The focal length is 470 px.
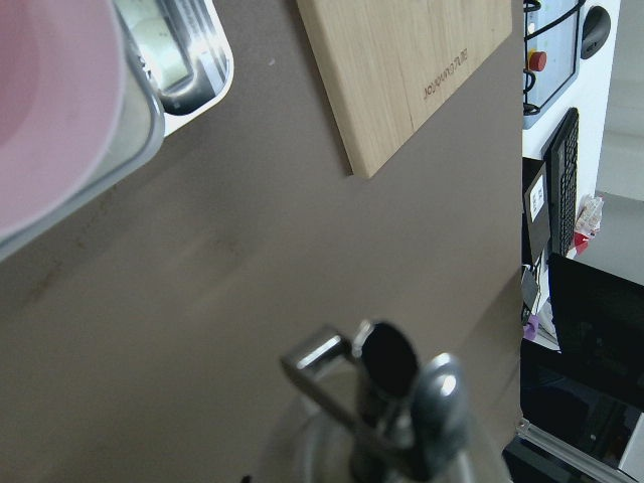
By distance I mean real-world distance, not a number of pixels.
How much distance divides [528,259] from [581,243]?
54.6 centimetres

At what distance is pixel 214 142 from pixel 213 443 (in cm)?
22.9

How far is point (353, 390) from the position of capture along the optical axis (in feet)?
0.671

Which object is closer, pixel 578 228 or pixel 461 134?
pixel 461 134

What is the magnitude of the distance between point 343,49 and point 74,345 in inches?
9.39

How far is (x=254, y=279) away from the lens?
1.088ft

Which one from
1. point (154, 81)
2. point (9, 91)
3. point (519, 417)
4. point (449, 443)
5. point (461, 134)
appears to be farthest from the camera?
point (519, 417)

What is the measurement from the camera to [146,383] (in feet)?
0.960

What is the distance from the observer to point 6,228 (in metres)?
0.099

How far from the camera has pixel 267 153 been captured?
30.4cm

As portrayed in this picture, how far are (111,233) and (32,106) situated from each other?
4.93 inches

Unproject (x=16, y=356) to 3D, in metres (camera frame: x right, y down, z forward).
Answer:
(-0.152, 0.058, 0.229)

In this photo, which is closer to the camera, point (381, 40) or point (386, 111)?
point (381, 40)

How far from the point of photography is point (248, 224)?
12.25 inches

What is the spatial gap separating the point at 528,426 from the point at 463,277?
31.51 inches

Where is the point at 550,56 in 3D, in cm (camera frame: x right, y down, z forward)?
(37.4, -30.1, 76.3)

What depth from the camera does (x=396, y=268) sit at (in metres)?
0.473

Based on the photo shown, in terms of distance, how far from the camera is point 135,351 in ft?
0.915

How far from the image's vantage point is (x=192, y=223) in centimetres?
28.0

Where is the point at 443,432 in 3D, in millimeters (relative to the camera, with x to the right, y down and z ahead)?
(43, 70, 168)

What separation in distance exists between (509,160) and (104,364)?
519 millimetres

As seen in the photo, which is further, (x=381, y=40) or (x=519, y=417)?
(x=519, y=417)

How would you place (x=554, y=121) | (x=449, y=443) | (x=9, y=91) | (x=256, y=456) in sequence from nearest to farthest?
(x=9, y=91), (x=449, y=443), (x=256, y=456), (x=554, y=121)
